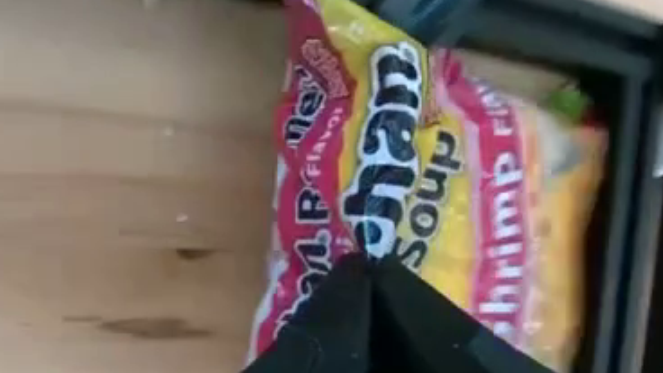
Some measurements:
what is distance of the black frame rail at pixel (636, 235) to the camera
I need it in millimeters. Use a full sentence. The camera is separated from the black frame rail at pixel (636, 235) by 213 millimeters.
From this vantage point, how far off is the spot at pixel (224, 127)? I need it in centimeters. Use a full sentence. The spot at pixel (224, 127) sits 16 centimeters from the camera.
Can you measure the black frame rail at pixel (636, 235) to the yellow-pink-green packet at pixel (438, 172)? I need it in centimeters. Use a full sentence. Measured point to point, the black frame rail at pixel (636, 235) and the yellow-pink-green packet at pixel (438, 172) are 11 centimeters apart.
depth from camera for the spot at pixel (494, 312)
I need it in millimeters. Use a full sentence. The spot at pixel (494, 312) appears at a camera distance of 167 millimeters.
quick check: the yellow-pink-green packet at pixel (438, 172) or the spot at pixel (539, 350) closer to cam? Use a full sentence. Between the yellow-pink-green packet at pixel (438, 172) and the spot at pixel (539, 350), the one closer to the camera is the yellow-pink-green packet at pixel (438, 172).
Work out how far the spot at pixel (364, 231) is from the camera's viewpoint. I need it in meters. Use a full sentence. Seen from the camera, the spot at pixel (364, 231) lies at a depth of 0.12 meters.
